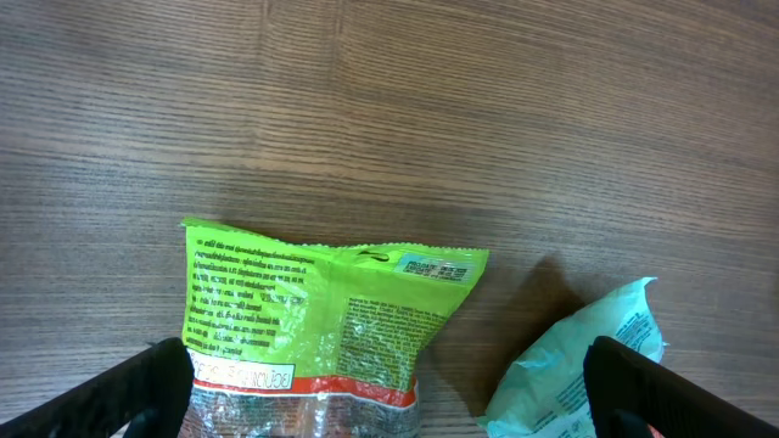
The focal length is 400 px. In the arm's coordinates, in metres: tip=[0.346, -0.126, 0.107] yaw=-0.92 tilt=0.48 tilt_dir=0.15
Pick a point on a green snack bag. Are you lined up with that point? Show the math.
Green snack bag: at (314, 318)
Spot straight below the gripper: (339, 284)
Error right in the image ≈ -0.012 m
Error up in the image ≈ -0.015 m
Image right, in the arm's axes = (cos(yaw), sin(yaw)) = (cos(-0.92), sin(-0.92)) = (0.606, -0.796)
Image up, in the arm's axes = (-sin(yaw), cos(yaw)) = (0.796, 0.606)
Move = error right · image right + error up · image up = -0.012 · (0.606, -0.796) + (-0.015) · (0.796, 0.606) = (-0.019, 0.000) m
New position = tip + move = (0.346, -0.126) + (-0.019, 0.000) = (0.327, -0.126) m
Length of the move = √((-0.019)² + 0.000²) = 0.019 m
Lined up (within 0.02 m)? 0.019 < 0.02, so yes
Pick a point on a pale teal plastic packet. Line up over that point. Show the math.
Pale teal plastic packet: at (539, 406)
Spot straight below the gripper: (339, 284)
Error right in the image ≈ 0.108 m
Error up in the image ≈ -0.071 m
Image right, in the arm's axes = (cos(yaw), sin(yaw)) = (cos(-0.92), sin(-0.92)) = (0.606, -0.796)
Image up, in the arm's axes = (-sin(yaw), cos(yaw)) = (0.796, 0.606)
Move = error right · image right + error up · image up = 0.108 · (0.606, -0.796) + (-0.071) · (0.796, 0.606) = (0.009, -0.129) m
New position = tip + move = (0.346, -0.126) + (0.009, -0.129) = (0.355, -0.255) m
Length of the move = √(0.009² + (-0.129)²) = 0.129 m
Lined up before moving (within 0.02 m)? 0.129 ≥ 0.02, so no
